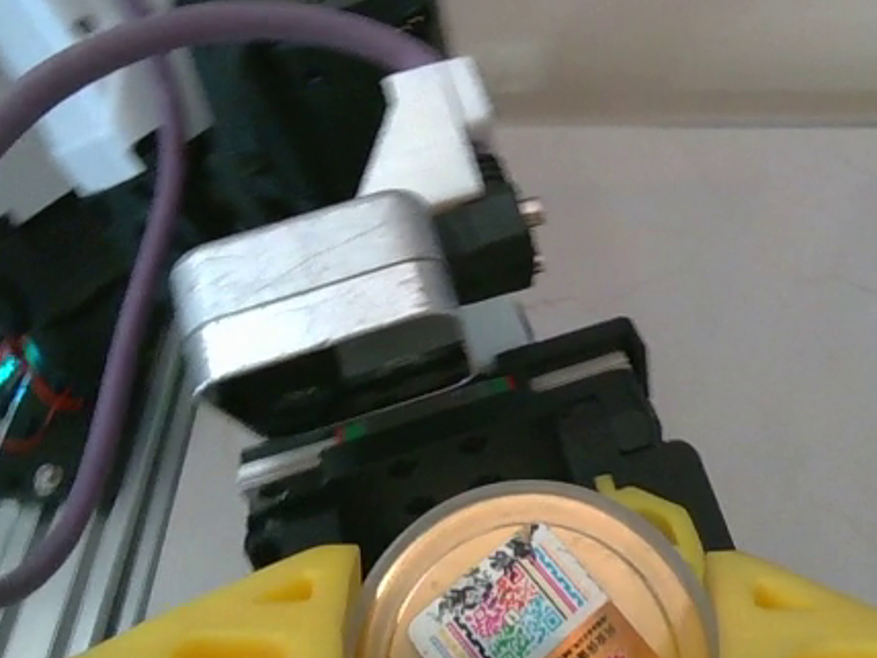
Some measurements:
Fingertips to the lid near (533, 638), what's the distance, in millimetres? Answer: 23
